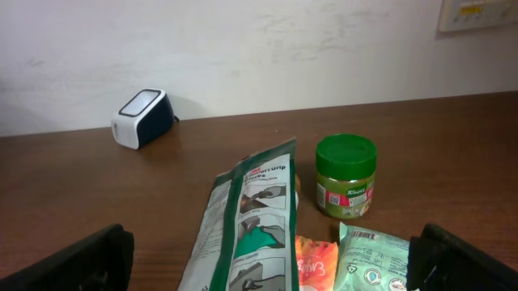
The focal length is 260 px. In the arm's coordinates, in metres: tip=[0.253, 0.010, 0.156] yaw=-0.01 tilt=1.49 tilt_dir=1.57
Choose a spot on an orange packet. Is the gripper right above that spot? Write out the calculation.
Orange packet: pixel (317, 253)
Where the gripper would land: below the image
Gap right in the image ≈ 0.038 m
Gap up in the image ≈ 0.096 m
Image right, in the arm's axes = (cos(yaw), sin(yaw)) = (cos(-0.01), sin(-0.01)) = (1.000, -0.010)
Image up, in the arm's axes = (-sin(yaw), cos(yaw)) = (0.010, 1.000)
Move = gap right × image right + gap up × image up = 0.038 × (1.000, -0.010) + 0.096 × (0.010, 1.000) = (0.039, 0.096) m
Goal = tip + move = (0.253, 0.010) + (0.039, 0.096) = (0.292, 0.106) m
Length of the move = √(0.039² + 0.096²) = 0.104 m
Lined up (within 0.02 m)? 0.104 ≥ 0.02, so no
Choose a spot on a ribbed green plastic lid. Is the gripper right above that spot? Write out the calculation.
Ribbed green plastic lid: pixel (346, 150)
Where the gripper would land: below the image
Gap right in the image ≈ 0.086 m
Gap up in the image ≈ 0.184 m
Image right, in the arm's axes = (cos(yaw), sin(yaw)) = (cos(-0.01), sin(-0.01)) = (1.000, -0.010)
Image up, in the arm's axes = (-sin(yaw), cos(yaw)) = (0.010, 1.000)
Move = gap right × image right + gap up × image up = 0.086 × (1.000, -0.010) + 0.184 × (0.010, 1.000) = (0.088, 0.183) m
Goal = tip + move = (0.253, 0.010) + (0.088, 0.183) = (0.341, 0.193) m
Length of the move = √(0.088² + 0.183²) = 0.203 m
Lined up (within 0.02 m)? 0.203 ≥ 0.02, so no
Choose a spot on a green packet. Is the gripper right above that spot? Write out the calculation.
Green packet: pixel (373, 253)
Where the gripper would land: below the image
Gap right in the image ≈ 0.085 m
Gap up in the image ≈ 0.088 m
Image right, in the arm's axes = (cos(yaw), sin(yaw)) = (cos(-0.01), sin(-0.01)) = (1.000, -0.010)
Image up, in the arm's axes = (-sin(yaw), cos(yaw)) = (0.010, 1.000)
Move = gap right × image right + gap up × image up = 0.085 × (1.000, -0.010) + 0.088 × (0.010, 1.000) = (0.086, 0.087) m
Goal = tip + move = (0.253, 0.010) + (0.086, 0.087) = (0.339, 0.097) m
Length of the move = √(0.086² + 0.087²) = 0.122 m
Lined up (within 0.02 m)? 0.122 ≥ 0.02, so no
